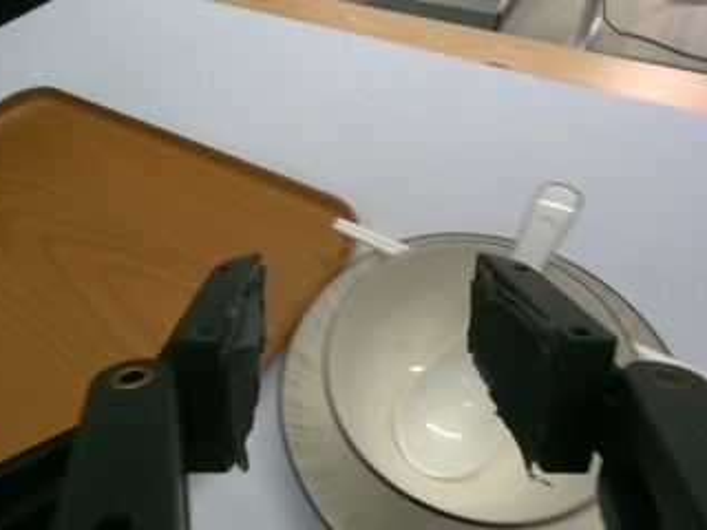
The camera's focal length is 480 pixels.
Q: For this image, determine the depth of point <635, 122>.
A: 38.4 centimetres
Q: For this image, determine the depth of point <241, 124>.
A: 40.4 centimetres
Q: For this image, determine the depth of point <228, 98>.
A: 43.1 centimetres
